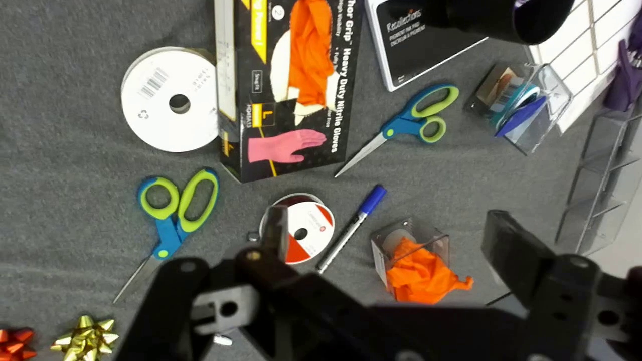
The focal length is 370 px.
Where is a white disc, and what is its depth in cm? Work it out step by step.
Pixel: (172, 73)
Edges: (168, 47), (170, 151)
Span in pixels = √((170 - 168)² + (151 - 47)²) = 104 px
Real span ≈ 10.0 cm
Distance from the camera = focal length × real span / span in pixels = 370 × 10.0 / 104 = 35.6 cm
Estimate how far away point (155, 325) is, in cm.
8.5
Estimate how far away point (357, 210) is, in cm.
54.3
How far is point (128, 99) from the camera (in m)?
0.334
